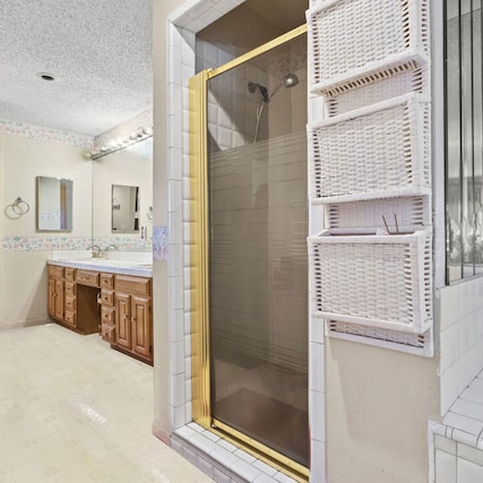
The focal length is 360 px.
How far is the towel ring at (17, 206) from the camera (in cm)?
456.4
